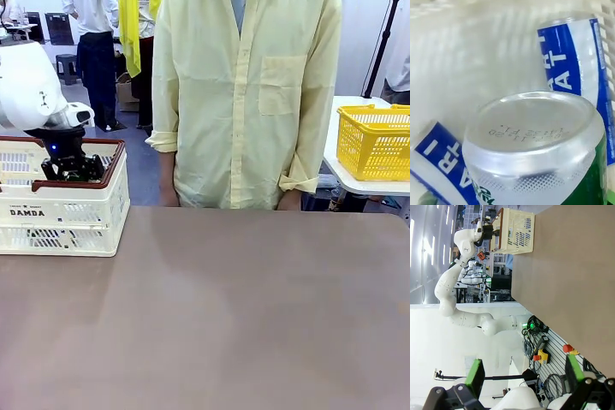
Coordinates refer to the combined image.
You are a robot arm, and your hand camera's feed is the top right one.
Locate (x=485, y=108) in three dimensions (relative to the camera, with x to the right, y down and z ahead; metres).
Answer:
(-0.011, 0.003, 0.110)

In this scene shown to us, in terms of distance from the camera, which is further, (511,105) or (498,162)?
(511,105)

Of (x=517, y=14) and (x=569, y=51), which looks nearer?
(x=569, y=51)

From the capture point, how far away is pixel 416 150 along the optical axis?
0.662 feet

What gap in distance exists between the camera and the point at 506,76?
245mm

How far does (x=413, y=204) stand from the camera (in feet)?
0.878

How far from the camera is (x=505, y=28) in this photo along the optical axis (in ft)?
0.773

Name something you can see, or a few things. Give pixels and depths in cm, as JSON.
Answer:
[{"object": "green drink can", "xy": [538, 176], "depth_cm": 8.1}]

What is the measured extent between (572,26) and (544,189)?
143mm

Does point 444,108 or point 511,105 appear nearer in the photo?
point 511,105

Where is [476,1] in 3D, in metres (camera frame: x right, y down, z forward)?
(-0.034, -0.091, 0.227)

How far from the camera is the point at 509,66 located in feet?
0.799

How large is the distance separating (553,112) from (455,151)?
0.144m

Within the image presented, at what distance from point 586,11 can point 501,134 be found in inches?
7.32

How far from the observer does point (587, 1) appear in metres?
0.229

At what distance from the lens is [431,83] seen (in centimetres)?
24.3

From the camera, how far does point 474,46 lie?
23.8 cm

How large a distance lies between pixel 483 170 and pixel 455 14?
7.11 inches
